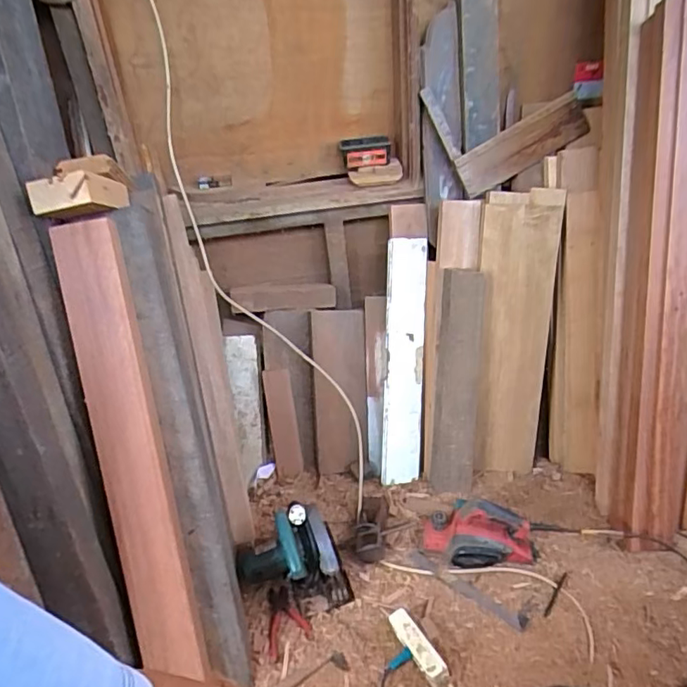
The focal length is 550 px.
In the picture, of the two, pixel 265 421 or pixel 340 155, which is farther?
pixel 265 421

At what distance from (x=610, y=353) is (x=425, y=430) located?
0.538 m

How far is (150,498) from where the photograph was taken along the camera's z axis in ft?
3.409

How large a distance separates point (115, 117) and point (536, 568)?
1.411 meters

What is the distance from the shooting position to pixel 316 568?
1.255 m

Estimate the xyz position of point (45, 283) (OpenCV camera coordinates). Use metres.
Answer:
(-0.520, -0.105, 0.967)

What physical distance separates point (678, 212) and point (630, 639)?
3.093ft

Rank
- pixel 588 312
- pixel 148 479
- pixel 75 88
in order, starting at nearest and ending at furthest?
pixel 148 479 → pixel 75 88 → pixel 588 312

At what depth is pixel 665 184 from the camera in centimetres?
129.7

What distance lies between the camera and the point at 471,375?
148.2cm

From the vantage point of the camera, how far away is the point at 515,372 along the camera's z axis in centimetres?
157.5

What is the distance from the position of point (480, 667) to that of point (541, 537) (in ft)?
1.285

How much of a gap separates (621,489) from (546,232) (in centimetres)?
69.0

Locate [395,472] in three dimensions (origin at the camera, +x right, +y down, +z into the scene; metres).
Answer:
(0.152, 0.374, 1.607)

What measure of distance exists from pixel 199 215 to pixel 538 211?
0.892m

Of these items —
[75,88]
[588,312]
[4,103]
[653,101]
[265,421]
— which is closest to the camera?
[4,103]

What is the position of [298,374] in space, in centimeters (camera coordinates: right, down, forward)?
(-13.0, 8.9, 161.4)

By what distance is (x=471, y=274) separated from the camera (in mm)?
1491

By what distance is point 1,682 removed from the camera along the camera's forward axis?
0.766ft

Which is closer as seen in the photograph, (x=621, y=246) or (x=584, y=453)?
(x=621, y=246)

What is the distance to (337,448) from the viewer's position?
1.681 m

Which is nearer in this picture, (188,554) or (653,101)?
(188,554)

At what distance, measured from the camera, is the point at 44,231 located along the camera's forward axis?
0.972m
